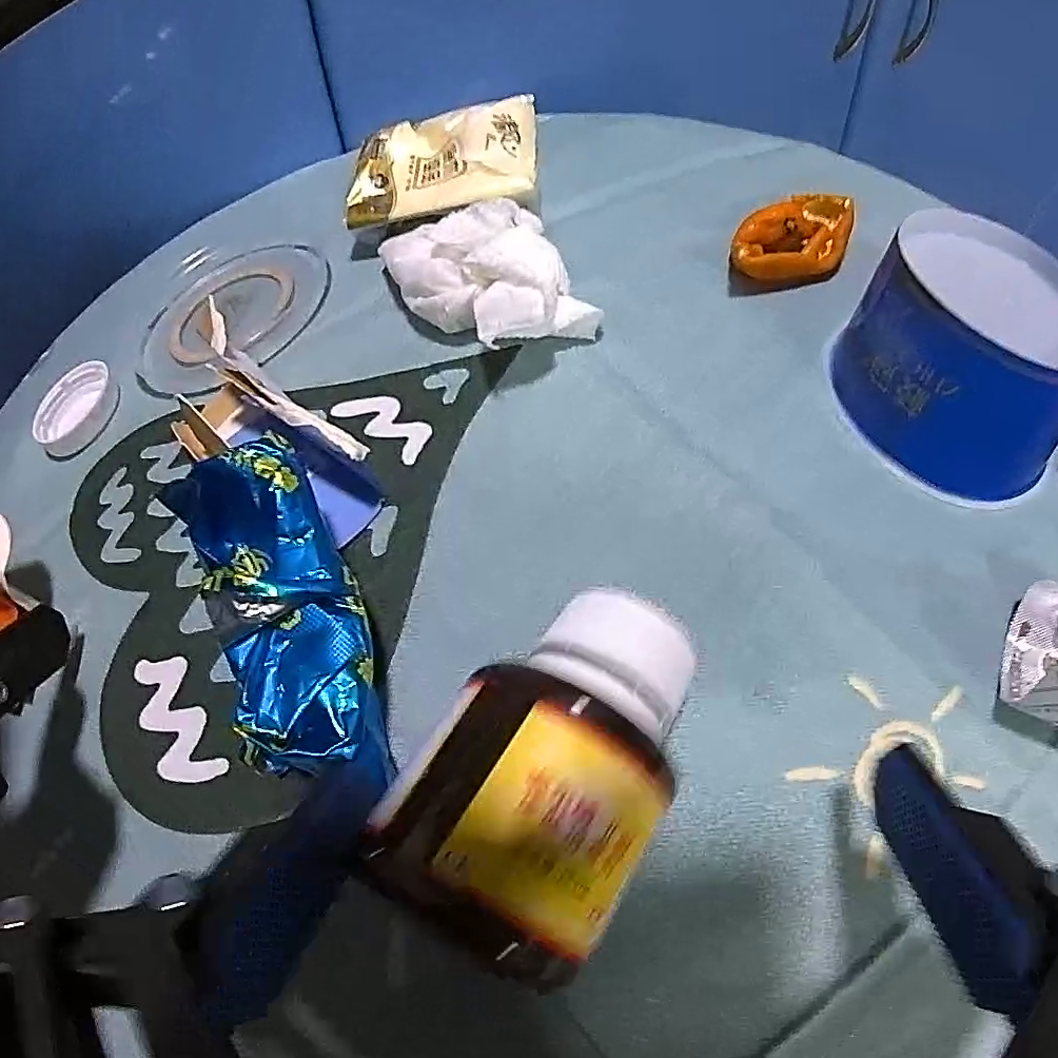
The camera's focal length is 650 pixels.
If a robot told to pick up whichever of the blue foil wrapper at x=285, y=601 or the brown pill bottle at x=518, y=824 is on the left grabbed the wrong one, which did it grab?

The brown pill bottle.

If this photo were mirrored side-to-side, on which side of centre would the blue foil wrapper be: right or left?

Right.

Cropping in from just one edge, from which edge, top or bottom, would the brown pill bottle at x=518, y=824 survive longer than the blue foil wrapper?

Top.

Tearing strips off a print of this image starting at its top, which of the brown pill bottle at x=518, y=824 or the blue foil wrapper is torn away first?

The blue foil wrapper.

